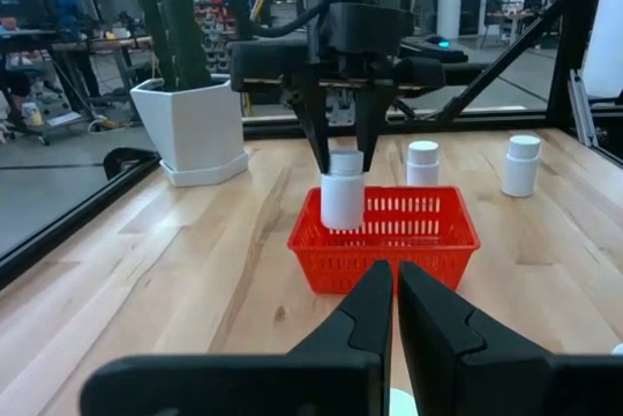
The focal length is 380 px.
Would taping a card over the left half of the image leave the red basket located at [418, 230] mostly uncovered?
Yes.

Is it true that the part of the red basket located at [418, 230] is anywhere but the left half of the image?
Yes.

